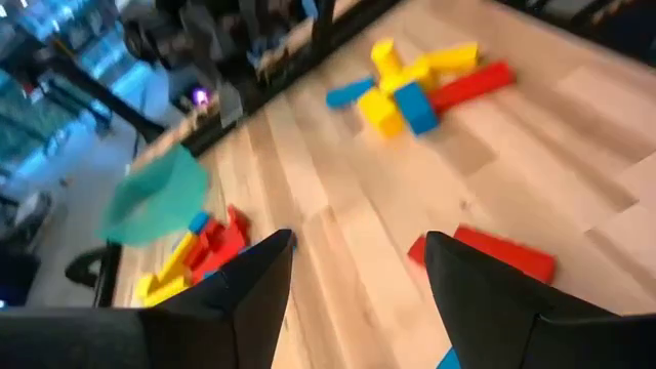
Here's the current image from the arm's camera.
Question: In the camera image, which way should you not move to go from the red block @ (493, 77) toward the yellow block @ (376, 107), left or right?
Answer: right

Question: If the arm picks up the red block @ (493, 77) and sets it down on the yellow block @ (376, 107), is its sideways motion in the image leftward?
Answer: yes

